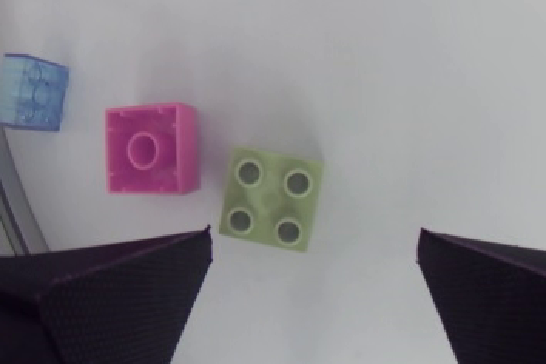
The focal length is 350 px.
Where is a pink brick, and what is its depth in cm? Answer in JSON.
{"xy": [151, 150], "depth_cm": 11.5}
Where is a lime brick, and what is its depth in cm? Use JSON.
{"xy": [273, 199], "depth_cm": 11.2}
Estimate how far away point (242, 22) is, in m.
0.133
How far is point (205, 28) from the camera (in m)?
0.133
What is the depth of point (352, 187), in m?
0.132
